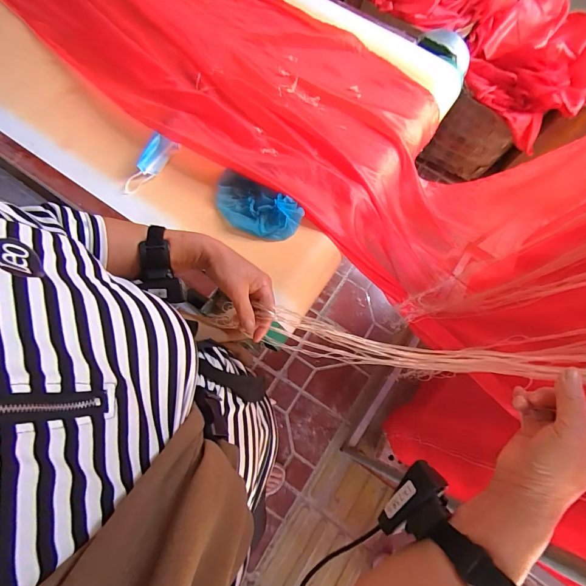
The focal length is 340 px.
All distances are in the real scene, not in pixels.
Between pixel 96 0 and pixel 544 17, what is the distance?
1589 millimetres

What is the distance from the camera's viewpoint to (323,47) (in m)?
0.892

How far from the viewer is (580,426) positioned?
11.24 inches

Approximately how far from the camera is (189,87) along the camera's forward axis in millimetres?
848

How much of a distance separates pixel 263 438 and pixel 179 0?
107.8 centimetres

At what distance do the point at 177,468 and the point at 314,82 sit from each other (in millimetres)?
906

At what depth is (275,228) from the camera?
721mm

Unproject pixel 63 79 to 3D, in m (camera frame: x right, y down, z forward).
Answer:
(-0.546, -0.508, 0.819)

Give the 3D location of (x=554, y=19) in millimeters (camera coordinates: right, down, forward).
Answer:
(1027, -1075, 1352)

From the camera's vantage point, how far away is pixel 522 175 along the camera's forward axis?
924mm

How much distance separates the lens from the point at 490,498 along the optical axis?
29.8 cm

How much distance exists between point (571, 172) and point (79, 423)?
1.104 meters

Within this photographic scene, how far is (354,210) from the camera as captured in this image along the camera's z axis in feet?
2.526

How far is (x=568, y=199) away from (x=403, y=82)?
1.727ft

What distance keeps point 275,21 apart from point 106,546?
110.8cm

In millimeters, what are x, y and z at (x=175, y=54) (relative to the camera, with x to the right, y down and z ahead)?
(-298, -605, 874)

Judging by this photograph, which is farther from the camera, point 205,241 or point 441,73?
point 441,73

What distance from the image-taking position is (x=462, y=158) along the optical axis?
149.3 centimetres

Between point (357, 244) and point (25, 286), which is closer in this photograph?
point (25, 286)

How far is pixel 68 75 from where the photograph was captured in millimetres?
826

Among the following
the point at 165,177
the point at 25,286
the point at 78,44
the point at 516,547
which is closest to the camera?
the point at 25,286

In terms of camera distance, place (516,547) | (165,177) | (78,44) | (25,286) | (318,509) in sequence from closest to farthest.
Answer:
1. (25,286)
2. (516,547)
3. (165,177)
4. (78,44)
5. (318,509)

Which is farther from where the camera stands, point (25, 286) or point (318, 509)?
point (318, 509)
